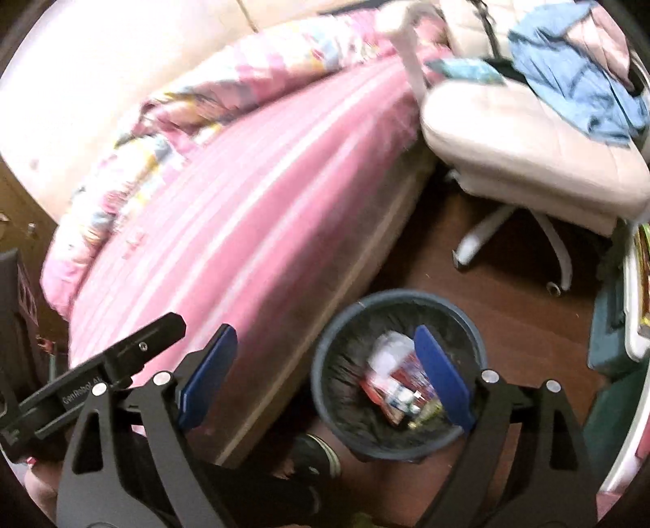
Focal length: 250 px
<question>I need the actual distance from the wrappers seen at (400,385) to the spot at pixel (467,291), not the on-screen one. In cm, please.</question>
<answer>roughly 34.2 centimeters</answer>
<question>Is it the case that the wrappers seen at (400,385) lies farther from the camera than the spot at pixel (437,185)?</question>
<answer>nope</answer>
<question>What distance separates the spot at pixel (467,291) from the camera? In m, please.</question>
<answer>roughly 0.633 meters</answer>
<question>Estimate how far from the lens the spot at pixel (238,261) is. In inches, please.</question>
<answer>roughly 13.9 inches</answer>
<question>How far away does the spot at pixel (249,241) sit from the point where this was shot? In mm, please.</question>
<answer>roughly 361 millimeters</answer>
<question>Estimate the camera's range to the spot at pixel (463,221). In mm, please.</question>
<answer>roughly 758 millimeters</answer>
